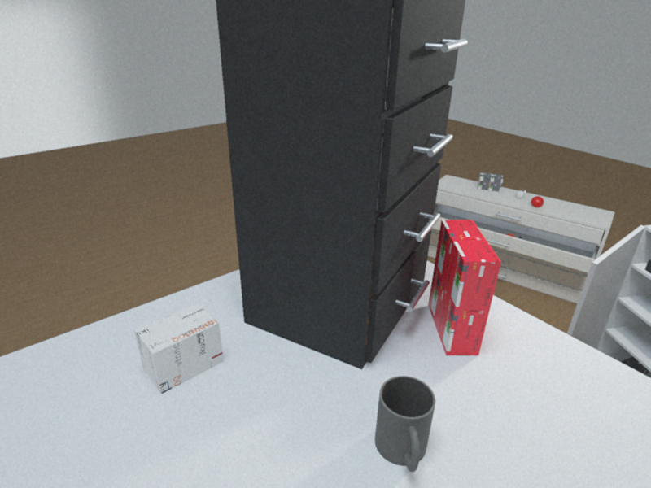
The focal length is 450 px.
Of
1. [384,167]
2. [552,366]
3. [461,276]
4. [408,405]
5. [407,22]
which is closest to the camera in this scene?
[407,22]

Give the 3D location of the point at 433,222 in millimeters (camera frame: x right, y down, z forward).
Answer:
(194, -39, 812)

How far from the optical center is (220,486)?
24.10 inches

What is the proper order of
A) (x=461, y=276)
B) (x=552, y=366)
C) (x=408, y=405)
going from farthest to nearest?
(x=552, y=366), (x=461, y=276), (x=408, y=405)

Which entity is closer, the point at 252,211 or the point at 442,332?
the point at 252,211

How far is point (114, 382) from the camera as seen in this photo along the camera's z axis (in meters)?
0.771

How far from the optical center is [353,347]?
2.606 feet

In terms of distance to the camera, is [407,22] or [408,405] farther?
[408,405]

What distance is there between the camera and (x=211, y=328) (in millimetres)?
769

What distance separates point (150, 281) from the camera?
247.0 cm

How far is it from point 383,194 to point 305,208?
133 mm

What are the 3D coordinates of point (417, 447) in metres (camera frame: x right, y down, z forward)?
(0.119, 0.263, 0.582)

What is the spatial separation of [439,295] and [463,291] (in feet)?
0.404

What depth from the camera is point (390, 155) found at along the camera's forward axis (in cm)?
62.4

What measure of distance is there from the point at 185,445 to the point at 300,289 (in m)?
0.302

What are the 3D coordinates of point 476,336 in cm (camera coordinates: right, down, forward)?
(27.4, 16.8, 82.0)

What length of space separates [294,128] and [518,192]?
80.45 inches

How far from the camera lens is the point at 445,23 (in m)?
0.694

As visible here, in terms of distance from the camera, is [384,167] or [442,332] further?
[442,332]

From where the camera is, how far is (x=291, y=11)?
1.937 ft

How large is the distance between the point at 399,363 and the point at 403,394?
0.476ft

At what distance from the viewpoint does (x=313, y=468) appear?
639mm

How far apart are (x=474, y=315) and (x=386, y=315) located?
0.154 metres
